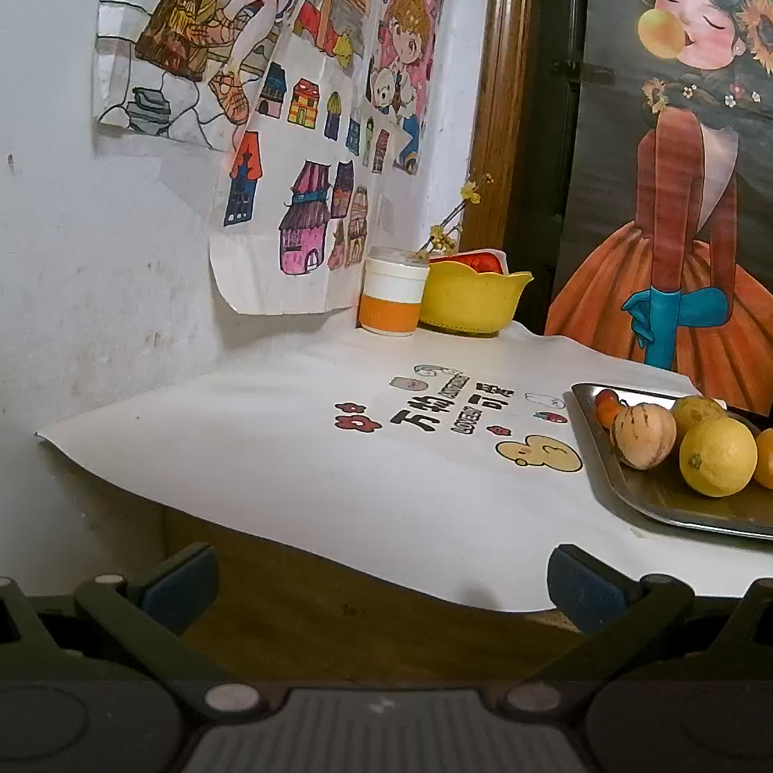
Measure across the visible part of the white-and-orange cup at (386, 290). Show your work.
Actual span ≈ 7.6 cm
Edges: (363, 287), (422, 296)
Apparent span = sqrt((422 - 363)^2 + (296 - 287)^2) = 60 px
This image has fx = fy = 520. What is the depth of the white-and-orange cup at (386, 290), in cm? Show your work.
Distance = focal length * actual span / apparent span = 520 * 7.6 / 60 = 65.9 cm
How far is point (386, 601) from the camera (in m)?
0.192
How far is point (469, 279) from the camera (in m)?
0.667
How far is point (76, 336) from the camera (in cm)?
26.1
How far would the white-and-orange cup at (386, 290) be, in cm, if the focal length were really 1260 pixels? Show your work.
Distance = focal length * actual span / apparent span = 1260 * 7.6 / 60 = 159.6 cm
